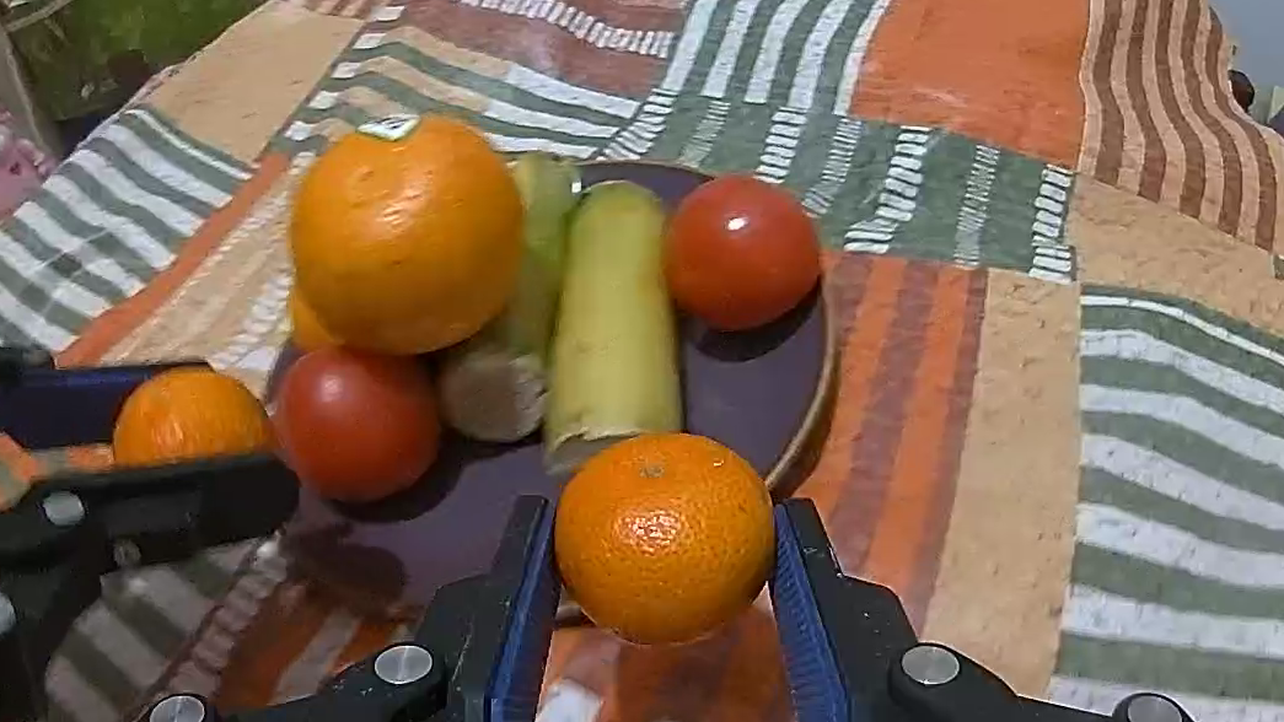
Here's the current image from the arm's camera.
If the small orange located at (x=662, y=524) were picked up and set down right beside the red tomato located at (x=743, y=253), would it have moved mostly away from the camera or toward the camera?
away from the camera
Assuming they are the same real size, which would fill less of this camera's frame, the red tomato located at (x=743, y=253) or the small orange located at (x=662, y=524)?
the red tomato
